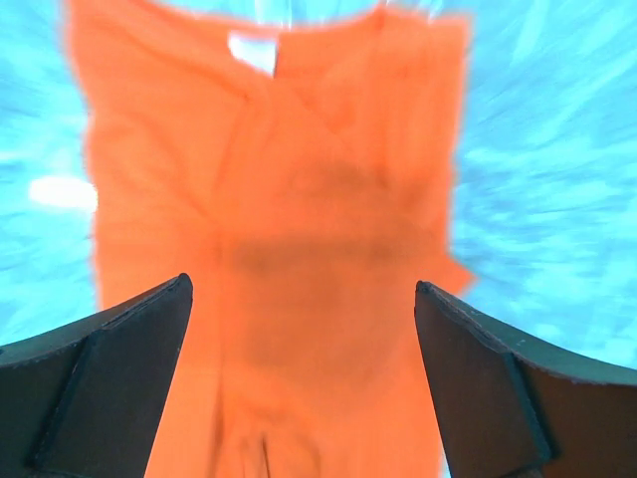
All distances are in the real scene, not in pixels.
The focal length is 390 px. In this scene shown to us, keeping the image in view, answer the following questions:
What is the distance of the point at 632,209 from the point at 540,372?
1.103 ft

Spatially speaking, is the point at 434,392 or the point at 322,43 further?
the point at 322,43

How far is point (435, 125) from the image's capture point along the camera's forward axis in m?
0.272

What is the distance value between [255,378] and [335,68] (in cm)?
20.7

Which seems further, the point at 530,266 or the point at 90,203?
the point at 530,266

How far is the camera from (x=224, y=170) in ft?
0.799

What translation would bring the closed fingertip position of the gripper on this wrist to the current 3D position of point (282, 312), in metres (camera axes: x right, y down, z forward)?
(-0.016, 0.027, 0.098)

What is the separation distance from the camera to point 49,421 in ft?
0.238

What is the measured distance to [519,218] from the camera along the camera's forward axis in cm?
29.4

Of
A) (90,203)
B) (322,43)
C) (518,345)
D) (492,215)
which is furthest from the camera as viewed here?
(492,215)

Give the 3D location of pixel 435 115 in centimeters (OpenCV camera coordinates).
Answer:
(8.3, -8.8, 27.1)

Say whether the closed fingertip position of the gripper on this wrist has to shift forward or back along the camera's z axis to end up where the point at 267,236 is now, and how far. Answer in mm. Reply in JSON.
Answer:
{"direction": "forward", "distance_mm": 95}

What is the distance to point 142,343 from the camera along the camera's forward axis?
0.360ft

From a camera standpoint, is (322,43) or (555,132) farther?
(555,132)

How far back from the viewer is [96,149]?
0.744 feet

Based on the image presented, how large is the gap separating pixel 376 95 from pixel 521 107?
0.113m

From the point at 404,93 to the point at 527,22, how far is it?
110 millimetres

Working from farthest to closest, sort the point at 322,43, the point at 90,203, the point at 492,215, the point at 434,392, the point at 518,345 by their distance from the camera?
the point at 492,215
the point at 322,43
the point at 90,203
the point at 434,392
the point at 518,345

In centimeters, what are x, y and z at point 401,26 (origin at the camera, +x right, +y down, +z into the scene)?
(5.7, -14.5, 26.0)

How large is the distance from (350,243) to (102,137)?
163 millimetres

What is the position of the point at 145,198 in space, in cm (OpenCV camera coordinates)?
(-10.4, -2.6, 23.6)

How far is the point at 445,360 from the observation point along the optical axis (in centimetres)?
11.4

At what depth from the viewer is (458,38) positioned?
0.884 feet

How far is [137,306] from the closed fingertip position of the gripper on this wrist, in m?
0.060

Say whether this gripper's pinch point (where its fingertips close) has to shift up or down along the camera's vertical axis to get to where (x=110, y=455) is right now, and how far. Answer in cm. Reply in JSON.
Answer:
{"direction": "down", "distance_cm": 3.5}

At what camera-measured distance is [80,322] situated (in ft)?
0.322

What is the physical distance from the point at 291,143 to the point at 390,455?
23.0 centimetres
